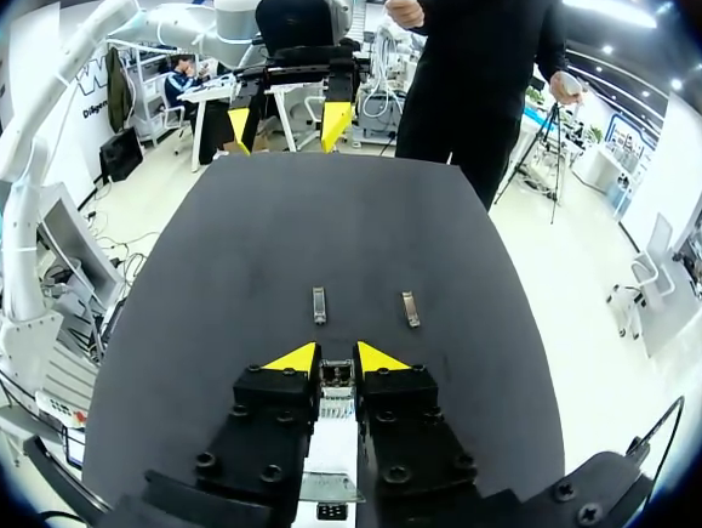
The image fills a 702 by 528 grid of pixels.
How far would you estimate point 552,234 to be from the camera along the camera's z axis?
1.762 meters

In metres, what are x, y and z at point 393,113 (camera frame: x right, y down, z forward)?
(0.407, -1.410, 2.095)

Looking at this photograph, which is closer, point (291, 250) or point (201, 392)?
point (201, 392)

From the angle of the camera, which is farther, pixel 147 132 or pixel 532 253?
pixel 147 132

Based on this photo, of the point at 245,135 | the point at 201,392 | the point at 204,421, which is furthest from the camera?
the point at 201,392

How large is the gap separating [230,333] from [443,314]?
0.941 ft

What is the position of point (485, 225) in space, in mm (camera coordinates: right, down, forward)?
(273, -76, 465)

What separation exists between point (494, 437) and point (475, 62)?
83.0cm

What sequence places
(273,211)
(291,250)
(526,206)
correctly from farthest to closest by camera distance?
(526,206) > (273,211) > (291,250)

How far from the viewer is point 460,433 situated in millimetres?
231

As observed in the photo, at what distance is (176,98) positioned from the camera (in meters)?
1.809

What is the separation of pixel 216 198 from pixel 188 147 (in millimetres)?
2757

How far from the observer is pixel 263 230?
1.395 ft

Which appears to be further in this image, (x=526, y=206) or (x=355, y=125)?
(x=355, y=125)

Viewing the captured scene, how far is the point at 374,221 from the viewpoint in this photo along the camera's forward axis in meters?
0.452

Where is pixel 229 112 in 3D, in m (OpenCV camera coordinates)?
(-0.102, -0.127, 0.171)

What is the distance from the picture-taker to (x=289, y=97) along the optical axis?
6.438 feet

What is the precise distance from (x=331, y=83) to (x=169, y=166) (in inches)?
111.96

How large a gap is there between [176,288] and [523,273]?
1.820 metres

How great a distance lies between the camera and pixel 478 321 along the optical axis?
0.331 meters

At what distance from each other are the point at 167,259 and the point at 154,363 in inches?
7.61

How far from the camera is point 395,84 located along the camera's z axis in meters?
3.751

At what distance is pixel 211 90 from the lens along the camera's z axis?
1470 millimetres
